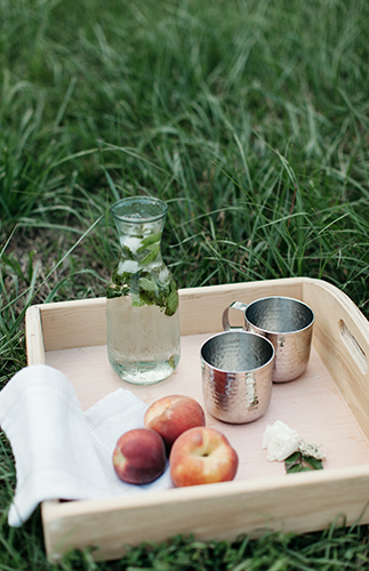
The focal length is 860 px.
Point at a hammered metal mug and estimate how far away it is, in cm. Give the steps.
Pixel: (237, 376)
Opposite edges: (237, 331), (237, 423)
Apparent size = 423 - 331 = 92 px
Physical size ≈ 9.8 cm
Depth = focal length * physical size / apparent size = 860 * 9.8 / 92 = 91.6 cm
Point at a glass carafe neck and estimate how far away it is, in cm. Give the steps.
Pixel: (139, 231)
Opposite edges: (137, 271), (141, 196)
Apparent size = sqrt((141 - 137)^2 + (271 - 196)^2) = 75 px
Physical size ≈ 8.1 cm
Depth = focal length * physical size / apparent size = 860 * 8.1 / 75 = 92.9 cm
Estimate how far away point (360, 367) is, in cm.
94.6
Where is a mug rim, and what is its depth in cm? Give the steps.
Pixel: (242, 370)
Opposite edges: (200, 352), (274, 352)
Apparent size = 274 - 200 = 74 px
Physical size ≈ 7.9 cm
Depth = focal length * physical size / apparent size = 860 * 7.9 / 74 = 91.8 cm
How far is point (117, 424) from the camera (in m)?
0.928
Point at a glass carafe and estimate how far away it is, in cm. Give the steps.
Pixel: (143, 297)
Opposite edges: (138, 196), (145, 384)
Apparent size = sqrt((145 - 138)^2 + (384 - 196)^2) = 188 px
Physical size ≈ 21.1 cm
Depth = focal length * physical size / apparent size = 860 * 21.1 / 188 = 96.5 cm
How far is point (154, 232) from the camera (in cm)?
93.4
